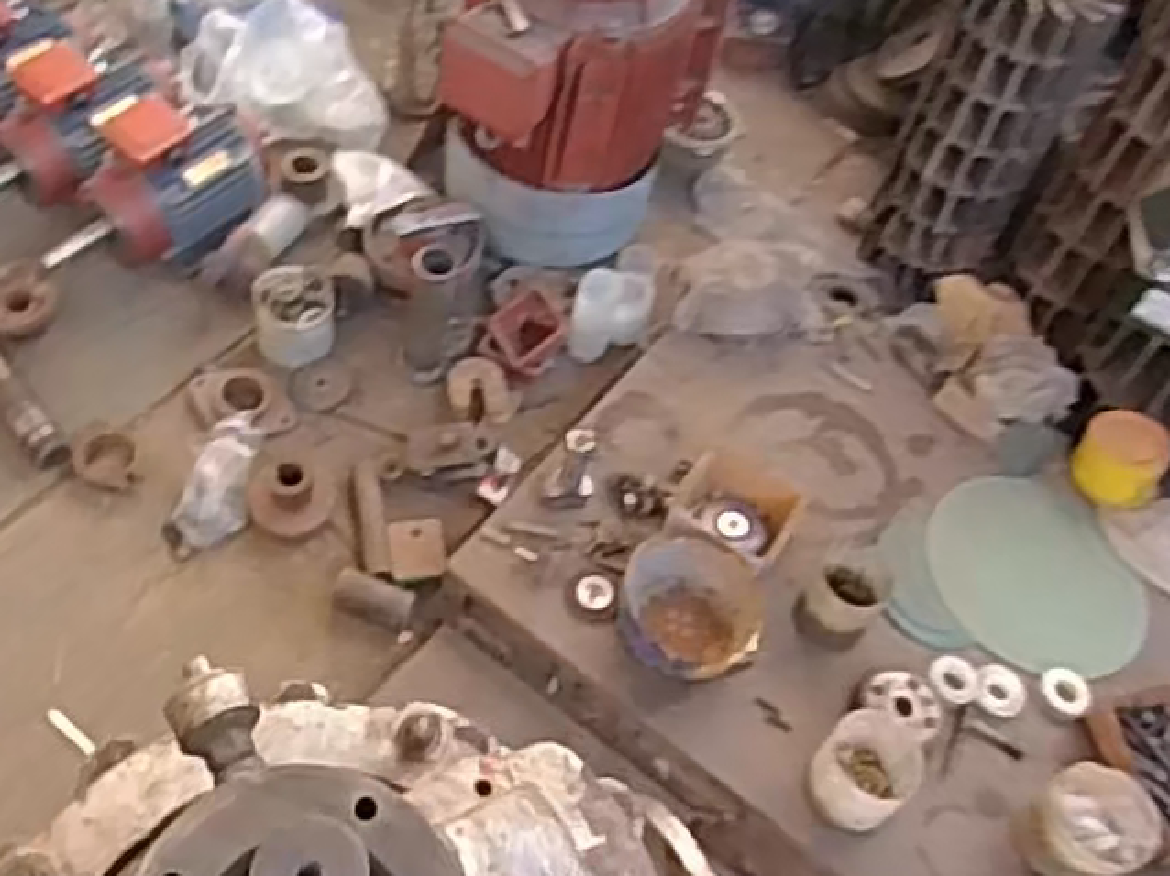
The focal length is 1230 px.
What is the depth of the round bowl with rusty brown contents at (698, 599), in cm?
152.1
